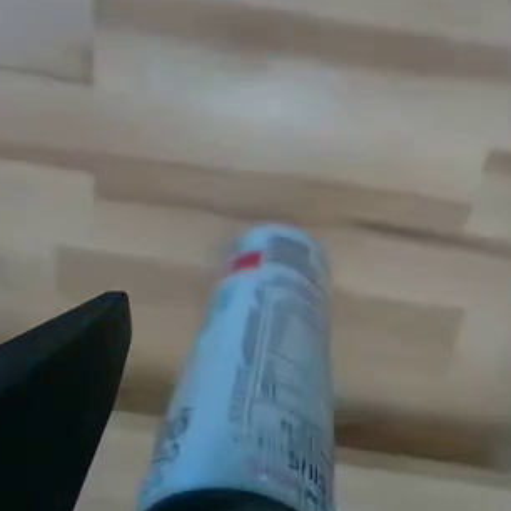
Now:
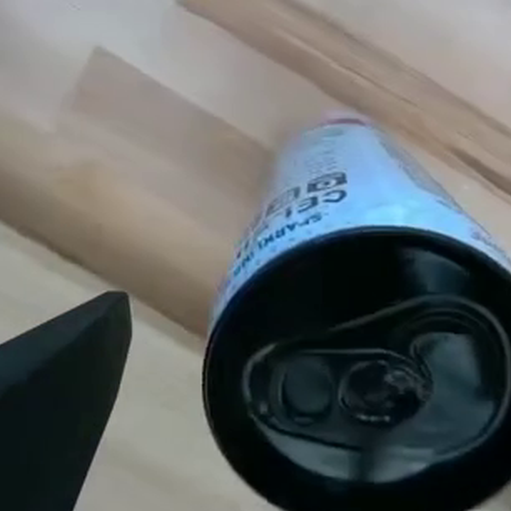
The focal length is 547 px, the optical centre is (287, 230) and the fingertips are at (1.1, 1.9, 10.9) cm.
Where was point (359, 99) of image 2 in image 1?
[263, 212]
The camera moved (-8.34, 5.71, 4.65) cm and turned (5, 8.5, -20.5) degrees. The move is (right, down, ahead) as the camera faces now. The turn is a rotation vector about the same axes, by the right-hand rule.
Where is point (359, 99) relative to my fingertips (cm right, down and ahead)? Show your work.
In image 1: (263, 212)
Lens distortion: small
With the camera's turn undone = (263, 212) rotated by (-5, -8.5, 20.5) degrees = (182, 237)
Disparity in x = 182 − 359 = -177 px
Pixels from centre = 182 − 287 = -105 px
Depth = (focal length × move right − pixels from centre × move ahead) ÷ disparity = (547 × (-8.34) − (-105) × 4.65) ÷ (-177) = (-4561.98 − (-488.25)) ÷ (-177) = -4073.73 ÷ (-177) = 23.0 cm
Right of the camera = (x − centre x) × depth ÷ focal length = (359 − 287) × 23.0 ÷ 547 = 3.0 cm
Down from the camera = (y − centre y) × depth ÷ focal length = (99 − 230) × 23.0 ÷ 547 = -5.5 cm
From the fingertips = (right, down, depth) − fingertips = (3.0, -5.5, 23.0) − (1.1, 1.9, 10.9) = (1.9, -7.4, 12.1) cm
If I closed now, would that point be between the fingertips? no
